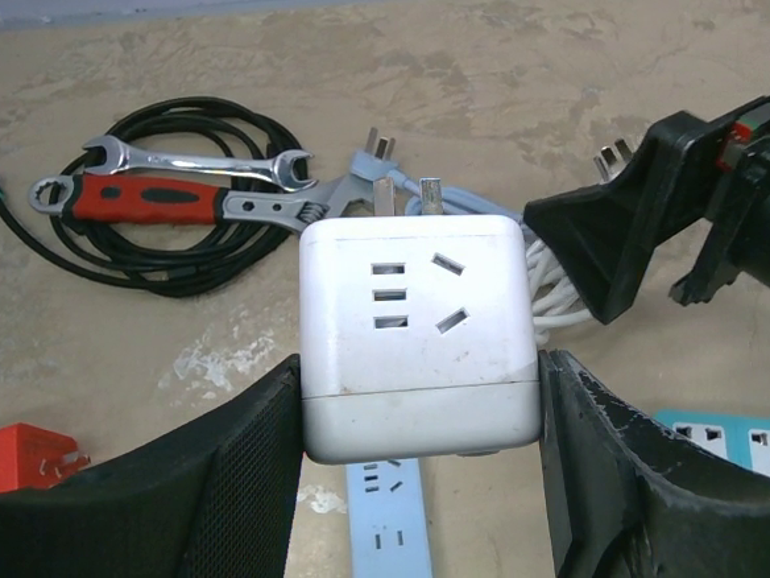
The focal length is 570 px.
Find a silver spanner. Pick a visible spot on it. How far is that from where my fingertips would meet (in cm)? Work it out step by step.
Where the fingertips would meet: at (435, 359), depth: about 14.8 cm
Silver spanner: at (125, 159), depth: about 42.0 cm
Ahead = object depth - fingertip depth = 42.0 - 14.8 = 27.2 cm
Right of the fingertips: about -24.7 cm
Down from the fingertips: about -10.4 cm
Total distance = sqrt(ahead^2 + right^2 + down^2) = sqrt(27.2^2 + (-24.7)^2 + (-10.4)^2) = 38.2 cm
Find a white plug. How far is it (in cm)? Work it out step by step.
Pixel: (421, 370)
Edges: (406, 217), (425, 455)
Span in the image = sqrt((425 - 406)^2 + (455 - 217)^2) = 239 px
Real span: about 5.4 cm
Distance = focal length * real span / span in the image = 570 * 5.4 / 239 = 12.9 cm
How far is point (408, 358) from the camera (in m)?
0.127
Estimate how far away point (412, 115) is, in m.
0.491
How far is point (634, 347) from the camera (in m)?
0.413
